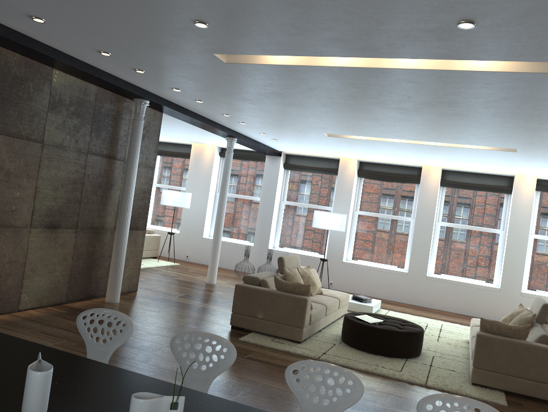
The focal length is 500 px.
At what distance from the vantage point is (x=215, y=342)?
19.1 ft

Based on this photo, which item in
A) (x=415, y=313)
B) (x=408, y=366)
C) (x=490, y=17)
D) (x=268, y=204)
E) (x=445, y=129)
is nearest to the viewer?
(x=490, y=17)

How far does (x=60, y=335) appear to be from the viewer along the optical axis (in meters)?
5.28

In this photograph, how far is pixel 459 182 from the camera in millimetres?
10807

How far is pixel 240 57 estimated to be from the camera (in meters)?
4.97

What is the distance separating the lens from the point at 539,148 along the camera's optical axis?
7.11 m

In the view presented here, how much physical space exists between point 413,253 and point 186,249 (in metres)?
5.61

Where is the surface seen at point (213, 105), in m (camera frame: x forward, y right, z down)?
(7.34, -0.88, -1.47)

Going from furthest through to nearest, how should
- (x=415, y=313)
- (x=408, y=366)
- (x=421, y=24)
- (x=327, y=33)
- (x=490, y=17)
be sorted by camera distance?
1. (x=415, y=313)
2. (x=408, y=366)
3. (x=327, y=33)
4. (x=421, y=24)
5. (x=490, y=17)

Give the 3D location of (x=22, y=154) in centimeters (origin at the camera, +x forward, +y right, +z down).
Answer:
(573, -285, -58)

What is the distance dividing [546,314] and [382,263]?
530 cm

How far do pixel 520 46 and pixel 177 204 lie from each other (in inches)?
359

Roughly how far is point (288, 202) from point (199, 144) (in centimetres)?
276

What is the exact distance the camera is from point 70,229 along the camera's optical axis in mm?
6555

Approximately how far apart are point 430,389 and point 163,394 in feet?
12.4

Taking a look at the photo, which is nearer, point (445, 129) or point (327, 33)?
point (327, 33)

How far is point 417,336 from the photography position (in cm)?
628

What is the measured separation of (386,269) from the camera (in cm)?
1100

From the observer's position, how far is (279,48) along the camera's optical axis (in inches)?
171

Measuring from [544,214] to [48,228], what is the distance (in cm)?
929

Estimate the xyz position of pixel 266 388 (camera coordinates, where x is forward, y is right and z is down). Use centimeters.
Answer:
(457, -7, 165)

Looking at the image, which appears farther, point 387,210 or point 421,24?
point 387,210

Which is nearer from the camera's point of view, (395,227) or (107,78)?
(107,78)
